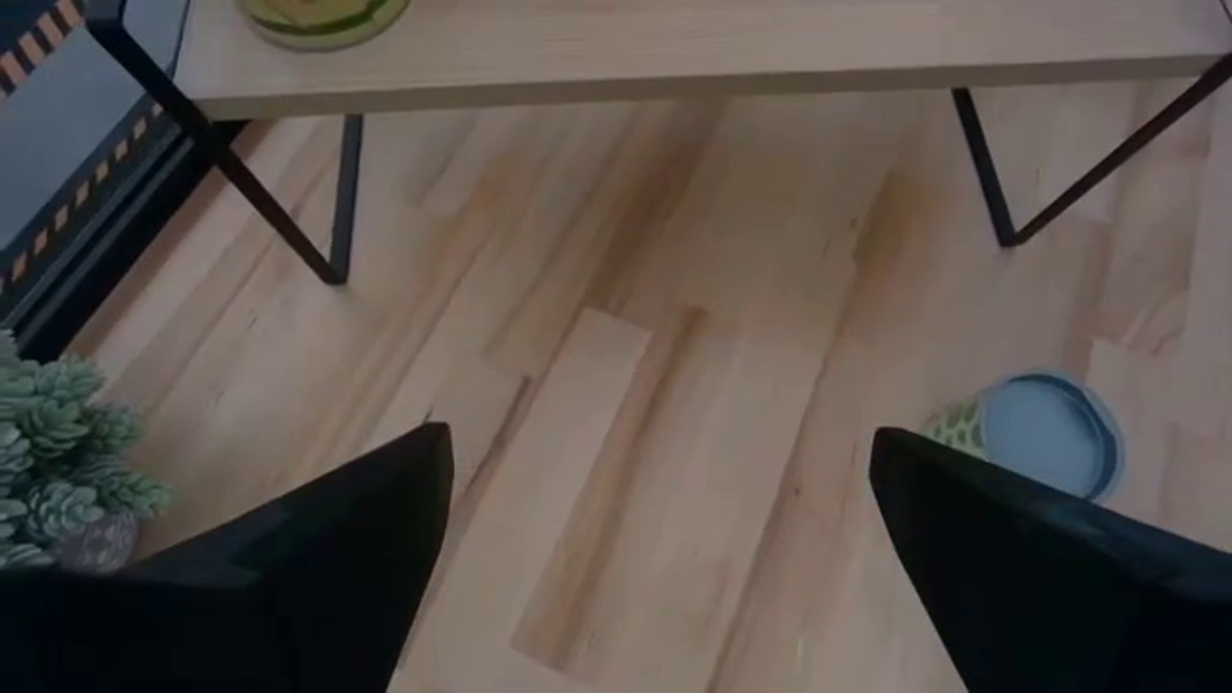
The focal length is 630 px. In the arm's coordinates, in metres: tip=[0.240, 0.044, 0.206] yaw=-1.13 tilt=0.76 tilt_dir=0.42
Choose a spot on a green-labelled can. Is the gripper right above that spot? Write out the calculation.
Green-labelled can: at (289, 29)
Where the gripper would land: (634, 566)
Offset right in the picture: about -0.128 m
Offset up in the picture: about 0.167 m
Picture right, in the arm's axes = (cos(yaw), sin(yaw)) = (cos(-1.13), sin(-1.13)) = (0.427, -0.904)
Picture up, in the arm's axes = (-sin(yaw), cos(yaw)) = (0.904, 0.427)
Move = offset right * picture right + offset up * picture up = -0.128 * (0.427, -0.904) + 0.167 * (0.904, 0.427) = (0.096, 0.187) m
Goal = tip + move = (0.240, 0.044) + (0.096, 0.187) = (0.336, 0.231) m
Length of the move = sqrt(0.096^2 + 0.187^2) = 0.210 m
Lined up (within 0.02 m)? 0.210 >= 0.02, so no
